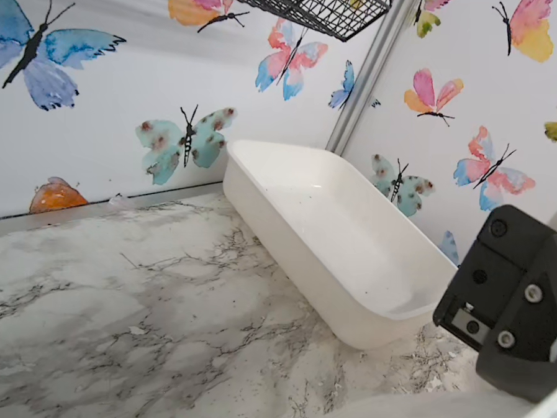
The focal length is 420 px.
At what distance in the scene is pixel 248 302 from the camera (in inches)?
19.23

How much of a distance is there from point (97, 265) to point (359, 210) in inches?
15.43

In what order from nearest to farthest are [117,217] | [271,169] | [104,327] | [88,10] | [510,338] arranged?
[510,338], [104,327], [88,10], [117,217], [271,169]

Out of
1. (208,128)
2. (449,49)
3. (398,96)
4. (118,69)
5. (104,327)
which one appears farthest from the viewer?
(398,96)

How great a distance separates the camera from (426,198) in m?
0.82

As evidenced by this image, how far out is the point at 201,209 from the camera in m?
0.60

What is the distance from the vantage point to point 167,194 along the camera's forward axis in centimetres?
61.0

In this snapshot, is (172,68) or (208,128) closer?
(172,68)

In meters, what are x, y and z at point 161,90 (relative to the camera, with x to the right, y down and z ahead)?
(-0.122, -0.124, 0.539)

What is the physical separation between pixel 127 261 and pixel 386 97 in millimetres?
584

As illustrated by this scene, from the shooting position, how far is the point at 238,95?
24.78 inches

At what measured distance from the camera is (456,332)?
0.17 m

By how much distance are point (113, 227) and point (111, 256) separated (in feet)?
0.14

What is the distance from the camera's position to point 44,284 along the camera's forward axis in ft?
1.38

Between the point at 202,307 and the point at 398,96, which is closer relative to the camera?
the point at 202,307

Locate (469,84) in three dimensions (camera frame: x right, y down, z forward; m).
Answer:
(0.357, -0.222, 0.734)

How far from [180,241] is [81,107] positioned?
0.16 meters

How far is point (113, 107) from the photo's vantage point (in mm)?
510

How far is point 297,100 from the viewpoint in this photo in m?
0.74

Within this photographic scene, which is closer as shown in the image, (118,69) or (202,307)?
(202,307)

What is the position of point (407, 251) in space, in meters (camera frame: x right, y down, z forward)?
(0.206, 0.063, 0.641)

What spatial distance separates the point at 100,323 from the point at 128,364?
45 mm

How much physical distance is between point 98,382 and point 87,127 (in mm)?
249
